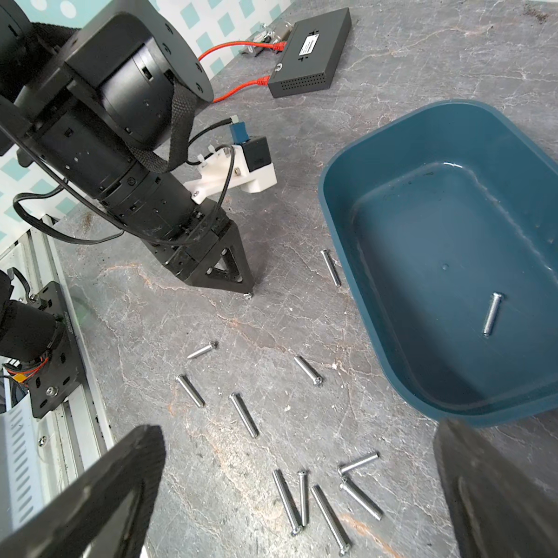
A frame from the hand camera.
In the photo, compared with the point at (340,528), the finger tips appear higher.
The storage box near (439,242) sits 10.1 inches from the gripper's fingertips.
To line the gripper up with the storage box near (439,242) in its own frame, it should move 5.2 inches right and 0.9 inches down.
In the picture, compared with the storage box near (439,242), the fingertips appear lower.
